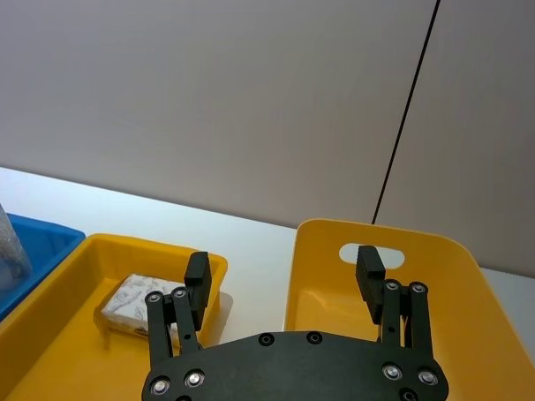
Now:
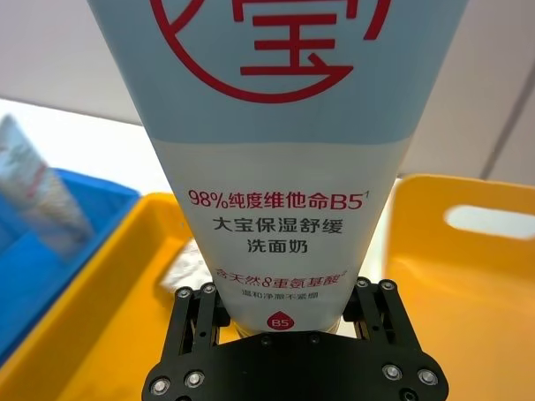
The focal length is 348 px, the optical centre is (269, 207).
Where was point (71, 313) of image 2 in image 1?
[12, 338]
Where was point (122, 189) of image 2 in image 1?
[66, 230]
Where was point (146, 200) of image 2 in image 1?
[91, 238]
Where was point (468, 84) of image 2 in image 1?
[350, 158]
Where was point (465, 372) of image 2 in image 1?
hidden
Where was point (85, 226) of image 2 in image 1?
[26, 263]
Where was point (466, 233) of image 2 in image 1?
[355, 266]
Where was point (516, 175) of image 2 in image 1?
[391, 226]
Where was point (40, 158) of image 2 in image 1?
out of view
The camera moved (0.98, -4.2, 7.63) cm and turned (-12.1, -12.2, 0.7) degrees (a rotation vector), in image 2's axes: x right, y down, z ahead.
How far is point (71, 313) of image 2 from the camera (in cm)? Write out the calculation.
In image 1: (12, 338)
Lens distortion: small
With the camera's turn undone = (12, 338) rotated by (12.1, 12.2, -0.7) degrees = (123, 251)
Shift in y = 251 − 313 = -62 px
Pixels from centre = 251 − 207 = 44 px
Depth = (focal length × move down − pixels from centre × move ahead) / shift = (348 × (-4.2) − 44 × 7.63) / (-62) = (-1461.6 − 335.72) / (-62) = -1797.32 / (-62) = 29.0 cm
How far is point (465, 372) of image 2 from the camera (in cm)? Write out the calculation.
In image 1: hidden, so can't triangulate
Estimated depth ≈ 29.2 cm
